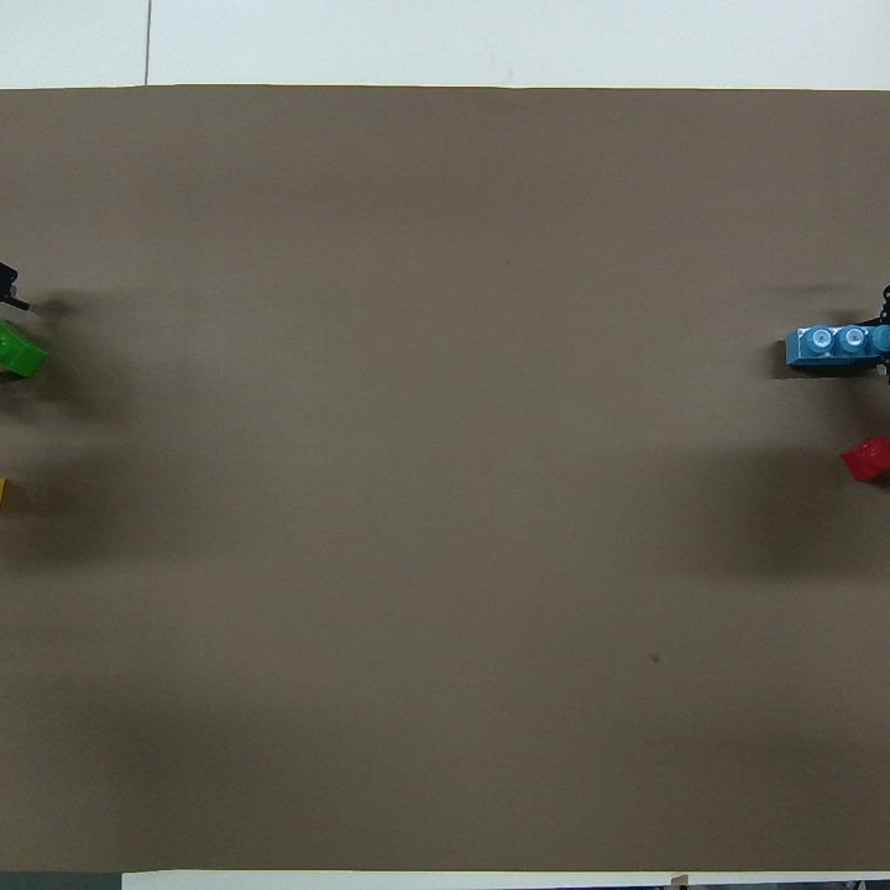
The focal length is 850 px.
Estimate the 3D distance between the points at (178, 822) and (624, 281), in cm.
69.3
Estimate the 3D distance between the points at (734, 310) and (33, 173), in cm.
74.8
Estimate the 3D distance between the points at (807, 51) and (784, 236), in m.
0.209
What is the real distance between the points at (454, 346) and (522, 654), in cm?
31.8
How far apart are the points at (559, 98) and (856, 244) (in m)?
0.347
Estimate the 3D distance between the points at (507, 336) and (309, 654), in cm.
37.5
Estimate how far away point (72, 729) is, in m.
0.816
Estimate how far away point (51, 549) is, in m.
0.841
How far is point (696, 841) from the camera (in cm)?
81.3
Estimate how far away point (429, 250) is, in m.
0.883
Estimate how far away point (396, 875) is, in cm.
81.4
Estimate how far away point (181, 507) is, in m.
0.851
